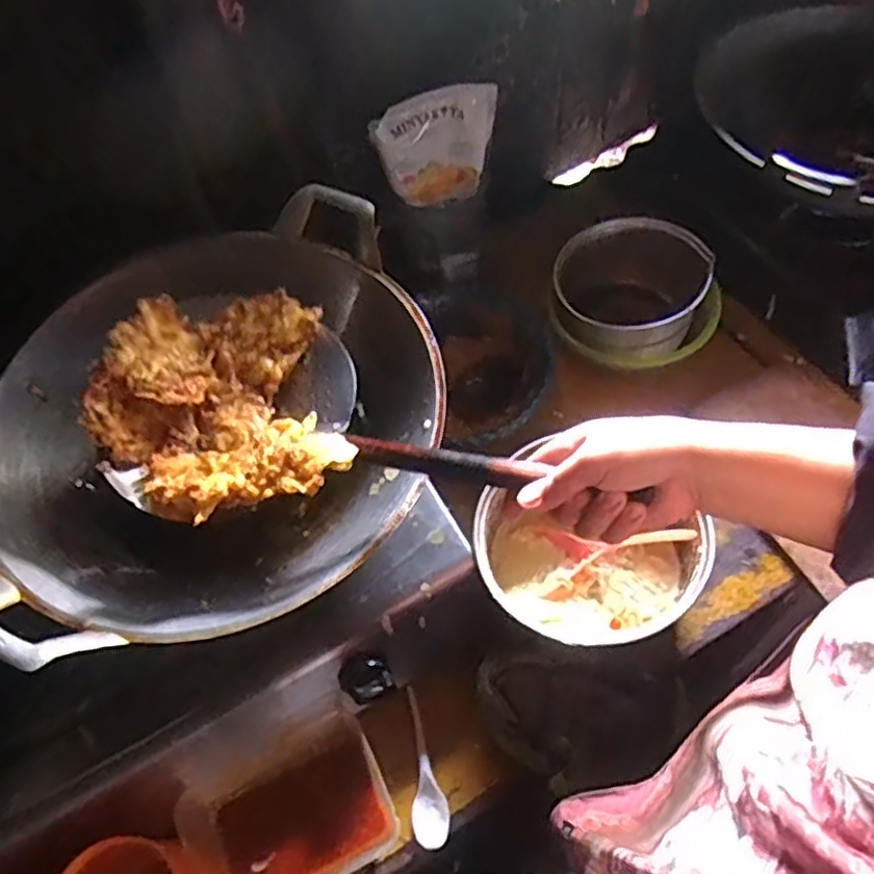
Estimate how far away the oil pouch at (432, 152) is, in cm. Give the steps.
Edge pixels: (368, 135), (492, 135)
Actual size parallel to the image plane ≈ 13.2 cm
Size in the image = 492 − 368 = 124 px
Focal length ≈ 700 px
Distance from the camera = focal length × actual size ÷ size in the image = 700 × 13.2 ÷ 124 = 74.5 cm
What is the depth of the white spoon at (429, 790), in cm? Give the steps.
Edge pixels: (413, 689), (418, 844)
Actual size parallel to the image plane ≈ 14.4 cm
Size in the image = √((418 − 413)² + (844 − 689)²) = 155 px
Distance from the camera = focal length × actual size ÷ size in the image = 700 × 14.4 ÷ 155 = 65.0 cm
